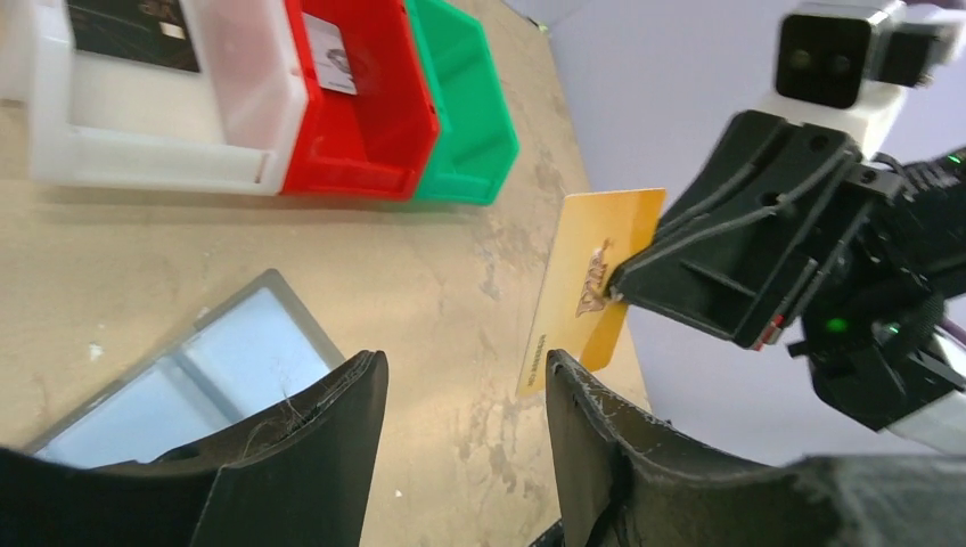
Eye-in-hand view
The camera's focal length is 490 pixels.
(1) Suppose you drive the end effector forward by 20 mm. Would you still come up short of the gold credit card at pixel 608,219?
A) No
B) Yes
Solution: B) Yes
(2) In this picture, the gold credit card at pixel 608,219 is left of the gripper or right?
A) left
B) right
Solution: B) right
